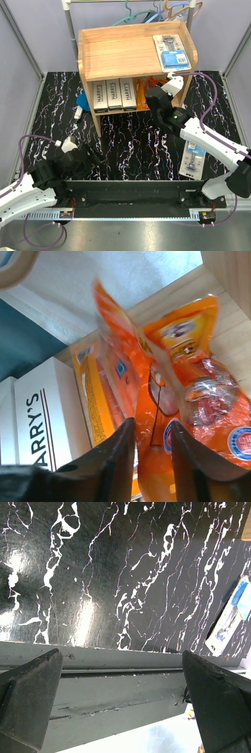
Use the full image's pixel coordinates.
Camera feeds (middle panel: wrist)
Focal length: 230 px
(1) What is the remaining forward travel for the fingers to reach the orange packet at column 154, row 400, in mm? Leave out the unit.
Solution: 11
